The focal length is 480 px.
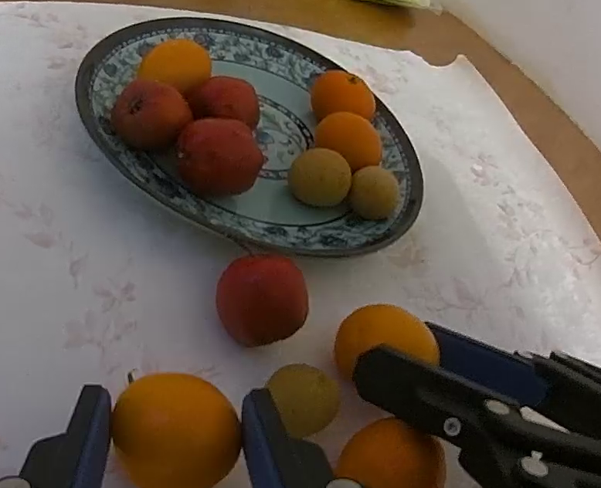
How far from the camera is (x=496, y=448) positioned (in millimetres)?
106

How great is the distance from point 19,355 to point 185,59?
0.15 metres

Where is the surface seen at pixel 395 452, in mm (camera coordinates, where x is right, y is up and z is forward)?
(32, -61, 132)

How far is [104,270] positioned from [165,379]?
5.9cm

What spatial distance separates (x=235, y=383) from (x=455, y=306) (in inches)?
4.89

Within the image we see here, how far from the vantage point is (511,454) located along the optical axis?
0.335 feet

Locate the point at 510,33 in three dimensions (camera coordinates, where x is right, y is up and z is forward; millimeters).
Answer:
(339, 315, 624)

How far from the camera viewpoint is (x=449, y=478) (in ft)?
0.55

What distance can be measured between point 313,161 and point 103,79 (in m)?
0.10

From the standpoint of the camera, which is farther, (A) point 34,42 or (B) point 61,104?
(A) point 34,42

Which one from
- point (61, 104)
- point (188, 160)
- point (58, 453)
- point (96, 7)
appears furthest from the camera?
point (96, 7)

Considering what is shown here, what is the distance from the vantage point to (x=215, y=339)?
0.16m

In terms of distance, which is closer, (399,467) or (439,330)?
(399,467)

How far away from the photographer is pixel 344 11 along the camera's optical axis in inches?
17.64

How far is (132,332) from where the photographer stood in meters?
0.15

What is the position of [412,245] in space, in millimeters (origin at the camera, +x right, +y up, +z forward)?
(58, 0, 238)

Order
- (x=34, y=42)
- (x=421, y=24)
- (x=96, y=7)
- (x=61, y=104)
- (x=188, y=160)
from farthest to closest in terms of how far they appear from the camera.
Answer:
(x=421, y=24)
(x=96, y=7)
(x=34, y=42)
(x=61, y=104)
(x=188, y=160)

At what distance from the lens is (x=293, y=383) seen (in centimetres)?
14.2

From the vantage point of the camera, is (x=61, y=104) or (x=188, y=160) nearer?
(x=188, y=160)

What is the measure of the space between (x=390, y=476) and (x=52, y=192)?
15.7 centimetres

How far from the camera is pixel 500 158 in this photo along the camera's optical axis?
1.131 feet

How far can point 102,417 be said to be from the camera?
9.6 centimetres

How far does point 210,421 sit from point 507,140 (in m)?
0.36
